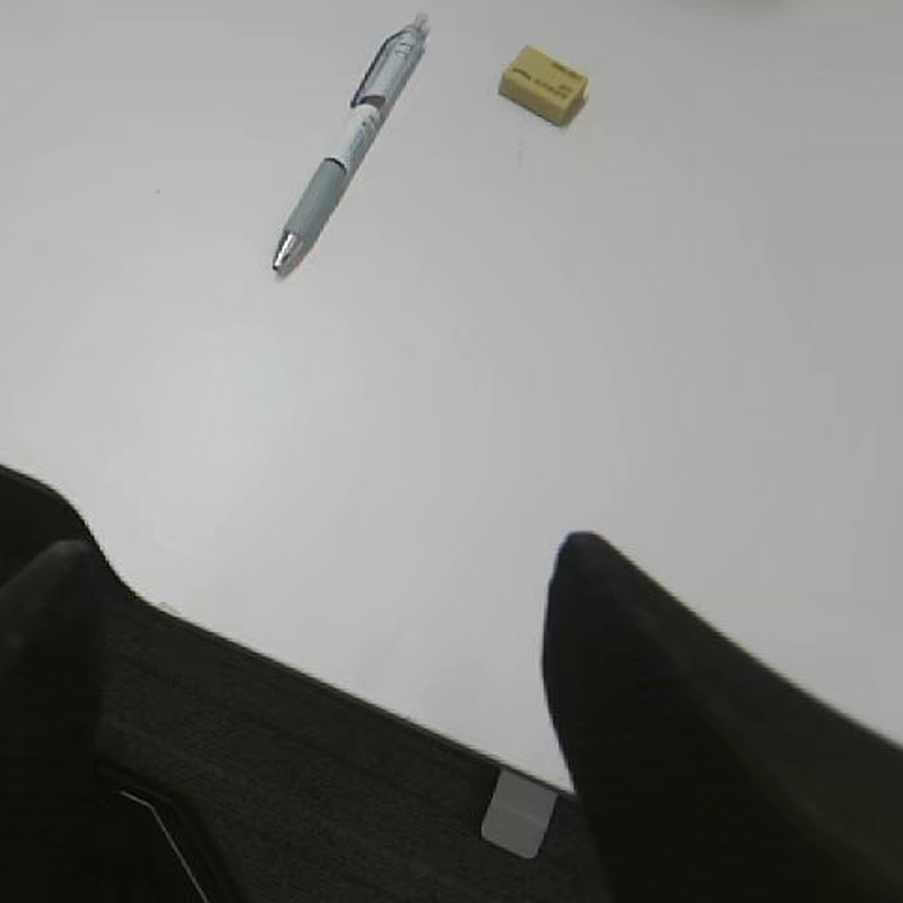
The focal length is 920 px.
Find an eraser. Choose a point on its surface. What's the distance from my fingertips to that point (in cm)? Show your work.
Where the fingertips would meet: pixel (329, 609), depth ~ 12.1 cm
Eraser: pixel (537, 83), depth ~ 39.7 cm
Ahead = object depth - fingertip depth = 39.7 - 12.1 = 27.6 cm
Right of the fingertips ~ 8.6 cm
Down from the fingertips ~ -16.7 cm
Distance = sqrt(ahead**2 + right**2 + down**2) = sqrt(27.6**2 + 8.6**2 + (-16.7)**2) = 33.4 cm
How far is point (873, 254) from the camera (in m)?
0.377
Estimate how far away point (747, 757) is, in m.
0.072
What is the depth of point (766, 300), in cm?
36.7
